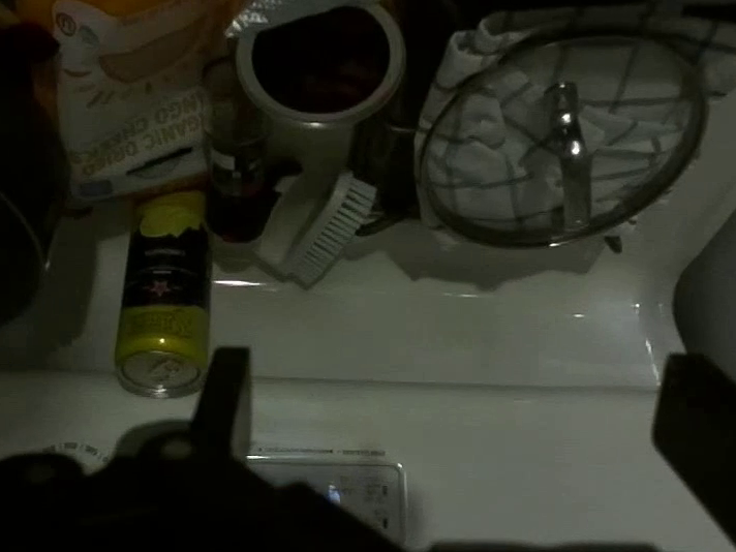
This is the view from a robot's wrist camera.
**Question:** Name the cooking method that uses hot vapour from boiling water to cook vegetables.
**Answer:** Steaming

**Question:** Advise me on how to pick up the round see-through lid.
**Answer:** Grip it firmly by its central handle and lift it gently, since it could break if dropped.

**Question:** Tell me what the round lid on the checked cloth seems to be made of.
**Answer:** It seems to be made of clear glass with a metal rim and handle.

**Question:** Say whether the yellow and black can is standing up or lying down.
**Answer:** The yellow and black can is lying on its side.

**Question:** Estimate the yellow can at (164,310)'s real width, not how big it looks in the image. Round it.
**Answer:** Approx. 2 inches.

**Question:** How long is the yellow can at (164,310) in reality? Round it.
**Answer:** Approx. 5 inches.

